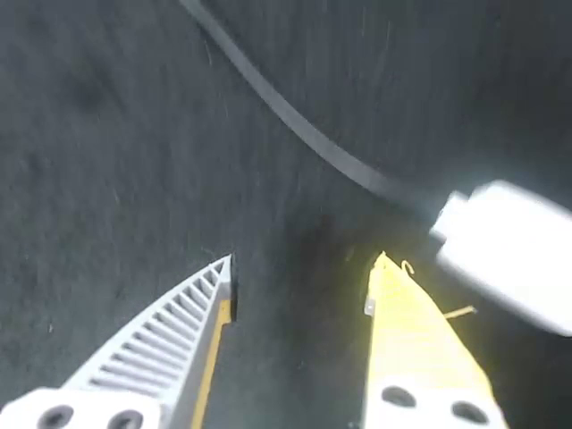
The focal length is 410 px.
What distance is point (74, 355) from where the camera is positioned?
15.8 centimetres

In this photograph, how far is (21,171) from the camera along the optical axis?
165 mm

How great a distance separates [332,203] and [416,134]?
0.135 feet

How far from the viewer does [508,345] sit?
5.85 inches

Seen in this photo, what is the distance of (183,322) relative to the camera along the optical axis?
9.7 centimetres

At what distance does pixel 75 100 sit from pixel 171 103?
0.128 feet

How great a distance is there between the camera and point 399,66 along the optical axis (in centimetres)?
15.6

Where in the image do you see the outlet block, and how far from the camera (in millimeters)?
(509, 255), 133 millimeters

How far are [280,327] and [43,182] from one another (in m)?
0.110

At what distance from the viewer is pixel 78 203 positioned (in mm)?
162

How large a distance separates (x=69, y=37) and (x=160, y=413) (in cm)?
15.5

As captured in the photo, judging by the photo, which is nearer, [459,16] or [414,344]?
[414,344]

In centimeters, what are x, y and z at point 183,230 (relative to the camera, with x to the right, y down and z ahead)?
(-3.6, 0.9, 15.8)

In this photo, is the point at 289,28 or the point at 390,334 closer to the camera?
the point at 390,334

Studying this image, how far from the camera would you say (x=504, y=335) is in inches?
5.86

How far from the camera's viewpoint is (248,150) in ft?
0.520

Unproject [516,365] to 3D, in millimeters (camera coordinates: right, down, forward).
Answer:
(87, 57, 148)

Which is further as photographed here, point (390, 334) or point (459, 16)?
point (459, 16)
